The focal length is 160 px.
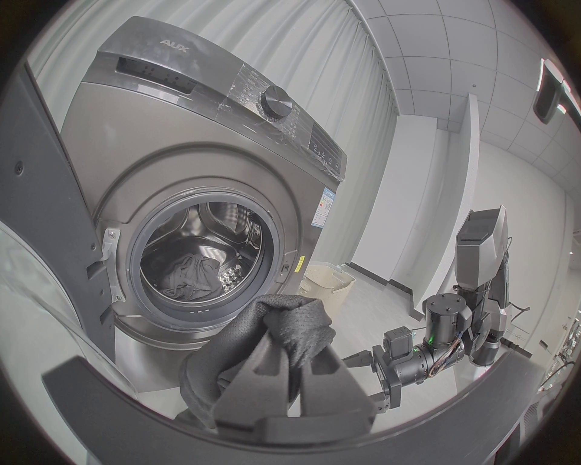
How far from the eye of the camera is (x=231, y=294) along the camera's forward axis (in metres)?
0.428

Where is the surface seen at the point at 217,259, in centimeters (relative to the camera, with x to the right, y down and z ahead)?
(-30.0, 11.3, 60.4)

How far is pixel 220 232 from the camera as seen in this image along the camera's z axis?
58.5 cm

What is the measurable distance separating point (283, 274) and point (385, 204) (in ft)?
7.864

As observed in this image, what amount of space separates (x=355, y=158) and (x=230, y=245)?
151.6 cm

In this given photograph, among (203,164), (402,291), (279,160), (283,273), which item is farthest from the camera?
(402,291)

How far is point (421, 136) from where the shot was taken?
1.922 meters

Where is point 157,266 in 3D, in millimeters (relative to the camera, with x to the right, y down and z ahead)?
(-469, 124, 444)

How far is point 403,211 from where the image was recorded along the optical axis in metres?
2.088

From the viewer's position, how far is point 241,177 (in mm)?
268

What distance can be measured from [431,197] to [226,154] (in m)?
2.894

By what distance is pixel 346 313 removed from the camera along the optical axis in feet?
3.747

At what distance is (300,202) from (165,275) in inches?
18.42

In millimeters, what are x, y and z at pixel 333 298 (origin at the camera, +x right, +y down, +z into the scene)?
(235, 364, 805)

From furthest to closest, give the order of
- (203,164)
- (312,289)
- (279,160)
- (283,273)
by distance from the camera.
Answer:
(312,289), (283,273), (279,160), (203,164)

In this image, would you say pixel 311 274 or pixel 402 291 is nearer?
pixel 311 274

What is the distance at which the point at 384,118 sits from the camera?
1.738 metres

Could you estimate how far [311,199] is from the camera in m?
0.402

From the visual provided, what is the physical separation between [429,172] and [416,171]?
23.9 centimetres

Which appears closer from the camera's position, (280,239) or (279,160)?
(279,160)

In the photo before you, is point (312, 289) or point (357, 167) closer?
point (312, 289)

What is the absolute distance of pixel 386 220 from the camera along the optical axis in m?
2.205

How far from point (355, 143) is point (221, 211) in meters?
1.497
